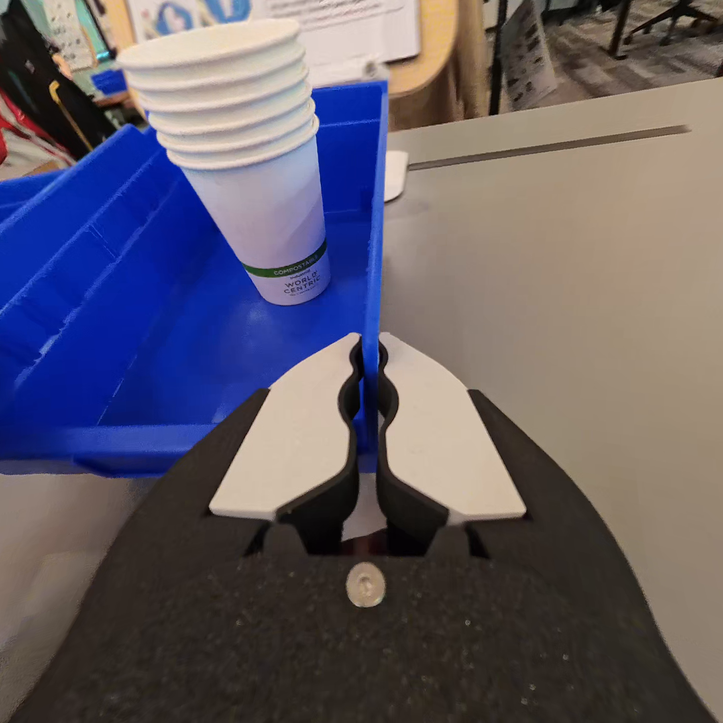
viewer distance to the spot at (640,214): 29.3 cm
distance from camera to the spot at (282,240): 21.4 cm
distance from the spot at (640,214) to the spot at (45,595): 52.0 cm
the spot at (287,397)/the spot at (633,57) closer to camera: the spot at (287,397)
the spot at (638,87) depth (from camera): 237.0 cm
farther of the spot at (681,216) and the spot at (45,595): the spot at (681,216)
